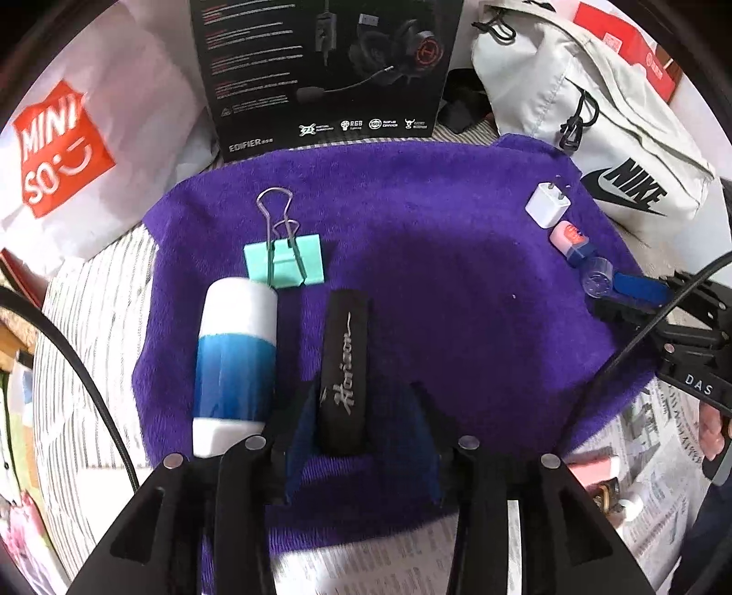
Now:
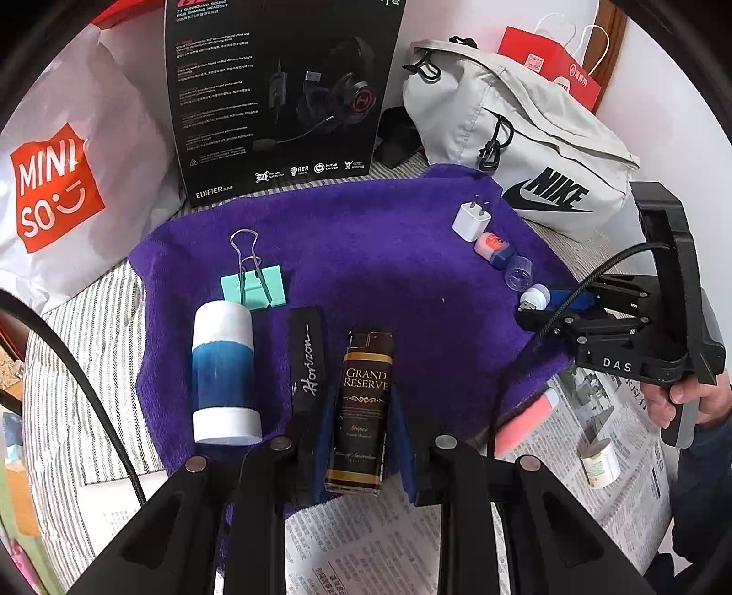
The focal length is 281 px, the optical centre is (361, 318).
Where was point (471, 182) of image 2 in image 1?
[549, 160]
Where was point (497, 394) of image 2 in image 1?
[558, 422]
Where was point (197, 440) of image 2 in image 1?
[196, 453]
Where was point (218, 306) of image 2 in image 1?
[234, 286]
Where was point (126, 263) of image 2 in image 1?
[143, 225]
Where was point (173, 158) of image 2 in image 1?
[203, 108]
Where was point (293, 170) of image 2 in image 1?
[344, 124]
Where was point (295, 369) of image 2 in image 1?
[327, 371]
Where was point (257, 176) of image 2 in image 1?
[302, 129]
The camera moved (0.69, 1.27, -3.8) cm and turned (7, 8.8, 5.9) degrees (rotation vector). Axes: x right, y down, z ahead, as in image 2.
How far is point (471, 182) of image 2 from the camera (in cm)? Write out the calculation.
Same point in image 1: (549, 160)
Lens distortion: too large to triangulate
Depth by eye ~ 26.7 cm
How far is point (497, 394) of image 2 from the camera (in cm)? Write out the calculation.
Same point in image 1: (558, 422)
Lens distortion: too large to triangulate
Depth by eye ~ 17.2 cm
